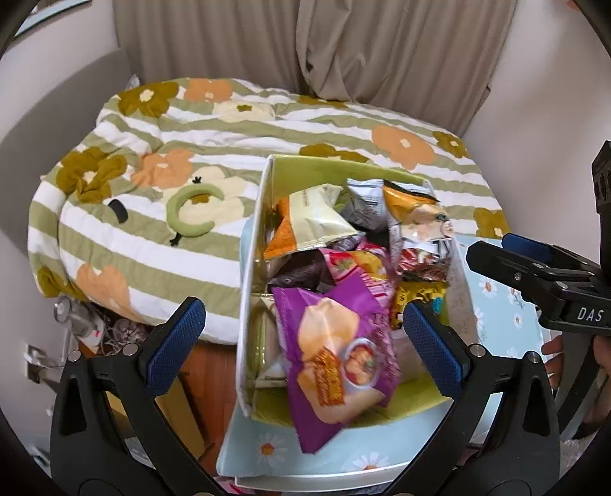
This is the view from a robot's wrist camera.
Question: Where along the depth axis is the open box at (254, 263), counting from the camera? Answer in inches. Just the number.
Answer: 8.8

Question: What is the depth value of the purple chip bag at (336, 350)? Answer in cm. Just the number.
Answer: 14.3

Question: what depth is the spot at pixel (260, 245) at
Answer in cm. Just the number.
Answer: 25.2

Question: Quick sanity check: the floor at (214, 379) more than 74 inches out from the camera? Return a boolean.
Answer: false

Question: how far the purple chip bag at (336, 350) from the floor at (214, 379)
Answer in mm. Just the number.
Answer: 885

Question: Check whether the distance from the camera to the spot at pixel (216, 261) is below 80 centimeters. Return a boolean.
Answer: true

